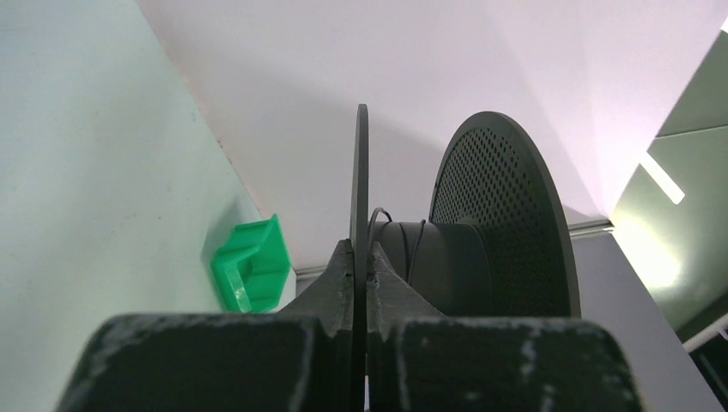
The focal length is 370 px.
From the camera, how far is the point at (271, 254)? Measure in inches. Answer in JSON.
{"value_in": 29.2}

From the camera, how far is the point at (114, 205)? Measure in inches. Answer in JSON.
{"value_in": 16.1}

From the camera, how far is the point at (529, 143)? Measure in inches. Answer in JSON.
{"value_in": 5.5}

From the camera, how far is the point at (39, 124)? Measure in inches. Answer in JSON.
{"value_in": 13.1}

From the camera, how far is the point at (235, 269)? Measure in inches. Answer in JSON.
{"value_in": 23.2}

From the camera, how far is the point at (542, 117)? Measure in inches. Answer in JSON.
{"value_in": 30.0}

